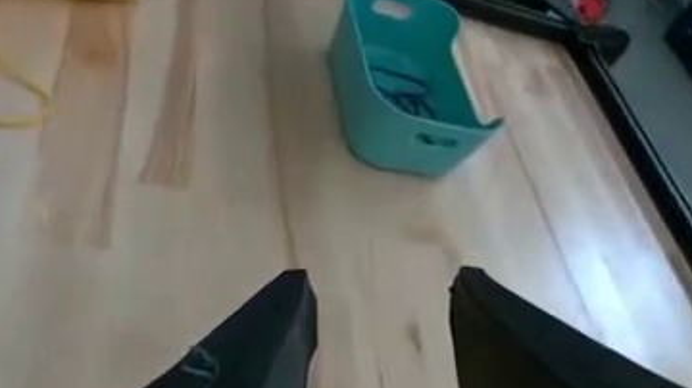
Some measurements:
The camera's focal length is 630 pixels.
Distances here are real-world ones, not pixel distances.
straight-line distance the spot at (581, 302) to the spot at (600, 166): 17.4cm.
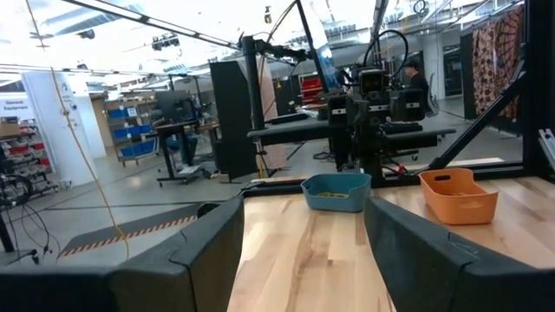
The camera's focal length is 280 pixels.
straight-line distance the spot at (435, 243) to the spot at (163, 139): 490.8cm.
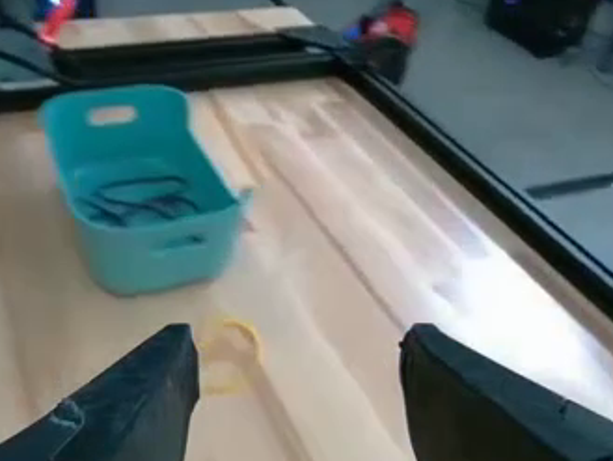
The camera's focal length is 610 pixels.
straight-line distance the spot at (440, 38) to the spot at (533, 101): 70.7cm.
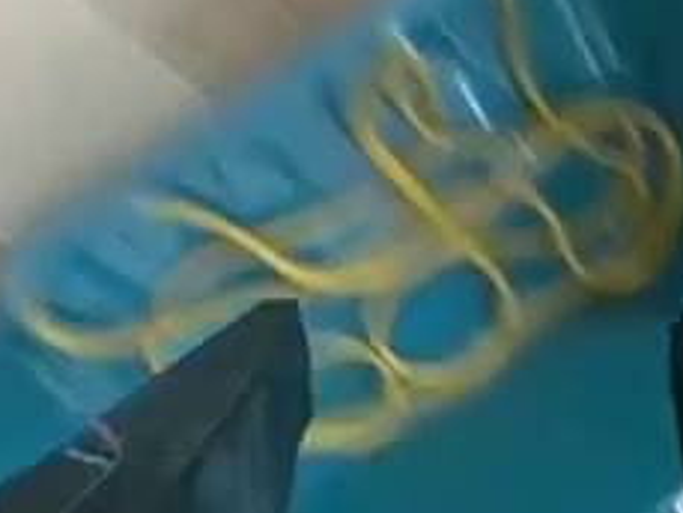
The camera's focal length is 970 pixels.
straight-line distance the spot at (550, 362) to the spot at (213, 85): 9.8cm.
